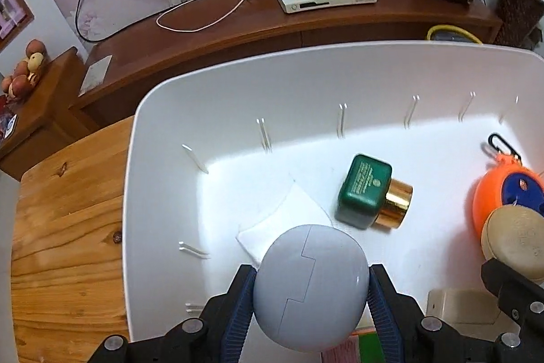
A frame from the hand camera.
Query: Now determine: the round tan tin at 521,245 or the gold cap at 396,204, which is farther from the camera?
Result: My answer is the gold cap.
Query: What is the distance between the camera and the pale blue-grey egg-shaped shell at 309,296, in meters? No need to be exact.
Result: Maybe 0.10 m.
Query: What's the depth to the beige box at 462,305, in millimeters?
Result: That's 142 mm.
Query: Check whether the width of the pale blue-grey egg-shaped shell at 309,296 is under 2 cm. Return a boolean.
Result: False
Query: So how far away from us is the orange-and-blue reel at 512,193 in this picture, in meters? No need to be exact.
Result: Approximately 0.16 m.
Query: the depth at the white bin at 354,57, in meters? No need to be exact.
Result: Its depth is about 0.15 m.
